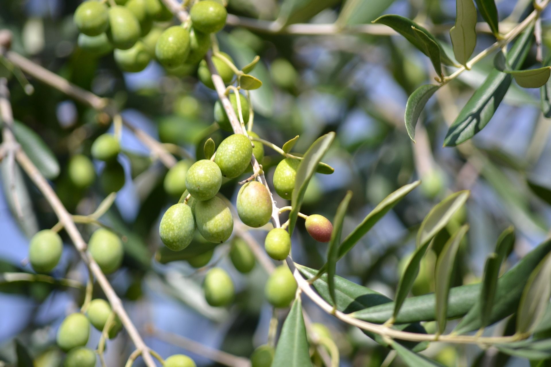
(1) What's the actual width across the ripening olive at column 213, row 220? No need to be exact.
Solution: 2cm
(2) How long is the narrow green leaf at column 487, row 95 please? No need to be exact.
Solution: 7cm
(3) depth of the narrow green leaf at column 487, row 95
No need to be exact.
Solution: 32cm
